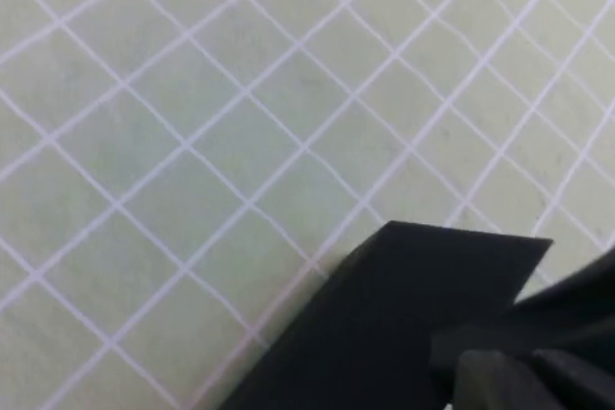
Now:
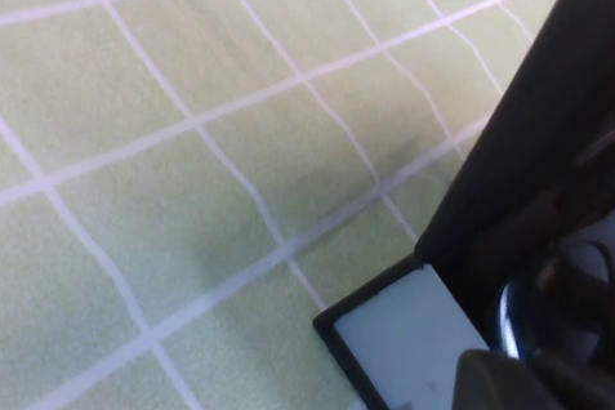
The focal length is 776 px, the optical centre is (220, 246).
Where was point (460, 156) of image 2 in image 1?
[260, 344]
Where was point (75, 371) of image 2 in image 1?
out of view
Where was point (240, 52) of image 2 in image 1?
[56, 344]
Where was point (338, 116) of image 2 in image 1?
[144, 364]
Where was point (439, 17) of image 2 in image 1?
[243, 200]
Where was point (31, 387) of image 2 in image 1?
out of view
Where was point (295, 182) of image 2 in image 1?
out of view
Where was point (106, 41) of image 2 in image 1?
out of view
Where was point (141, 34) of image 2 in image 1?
out of view
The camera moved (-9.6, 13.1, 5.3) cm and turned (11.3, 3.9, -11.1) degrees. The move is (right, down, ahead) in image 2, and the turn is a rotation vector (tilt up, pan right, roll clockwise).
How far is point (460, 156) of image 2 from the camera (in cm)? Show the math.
Same point in image 1: (260, 344)
Lens distortion: small
Corrected for the turn = (260, 344) rotated by (-11.3, -3.9, 11.1) degrees = (172, 506)
Disparity in y = 506 - 156 = 350 px
Pixels from centre = 506 - 246 = 260 px
Depth = (focal length · move down - pixels from centre · move ahead) / disparity = (776 · 13.1 - 260 · 5.3) / 350 = (10165.6 - 1378) / 350 = 8787.6 / 350 = 25.1 cm
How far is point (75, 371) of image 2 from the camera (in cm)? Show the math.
Same point in image 1: out of view, so can't triangulate
Depth by eye ≈ 14.8 cm
